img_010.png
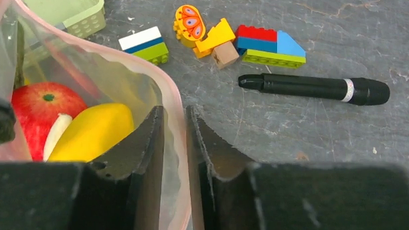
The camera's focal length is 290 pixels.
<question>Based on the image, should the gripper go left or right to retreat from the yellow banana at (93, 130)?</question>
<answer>right</answer>
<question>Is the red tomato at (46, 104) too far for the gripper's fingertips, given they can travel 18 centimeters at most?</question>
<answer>no</answer>
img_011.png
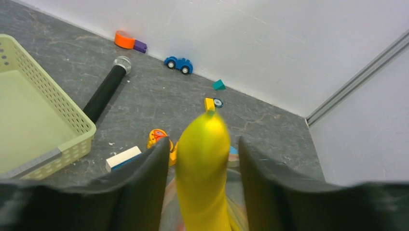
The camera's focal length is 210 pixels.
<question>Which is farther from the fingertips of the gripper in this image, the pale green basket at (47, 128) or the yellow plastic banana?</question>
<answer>pale green basket</answer>
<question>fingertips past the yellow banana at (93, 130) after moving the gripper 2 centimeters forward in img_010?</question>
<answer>yes</answer>
